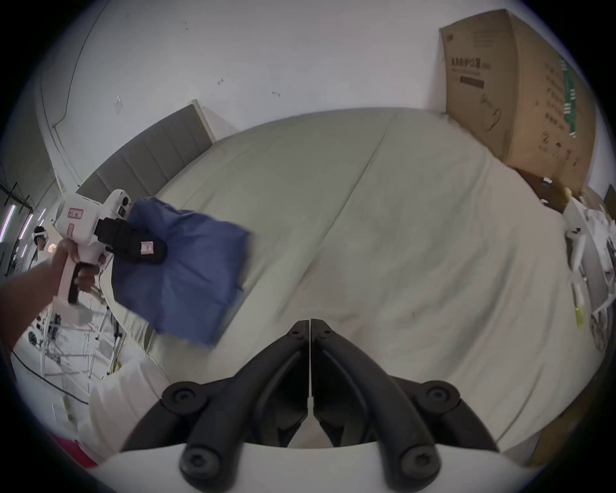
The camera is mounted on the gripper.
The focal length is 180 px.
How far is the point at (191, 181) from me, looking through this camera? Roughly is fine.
24in
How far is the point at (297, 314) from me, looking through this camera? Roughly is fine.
8in
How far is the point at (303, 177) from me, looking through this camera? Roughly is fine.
14in
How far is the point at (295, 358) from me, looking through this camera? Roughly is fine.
3in
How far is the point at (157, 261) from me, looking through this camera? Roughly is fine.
9in
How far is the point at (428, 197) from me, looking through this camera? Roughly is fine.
10in
